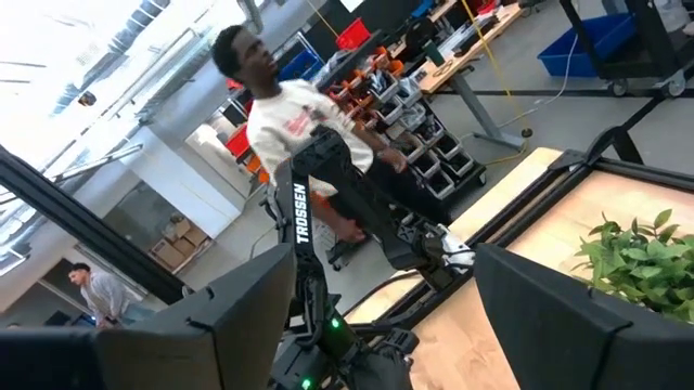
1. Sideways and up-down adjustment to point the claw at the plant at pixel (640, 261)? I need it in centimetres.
Right 28.6 centimeters, down 13.0 centimeters
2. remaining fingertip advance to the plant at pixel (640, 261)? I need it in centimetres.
21.2 centimeters
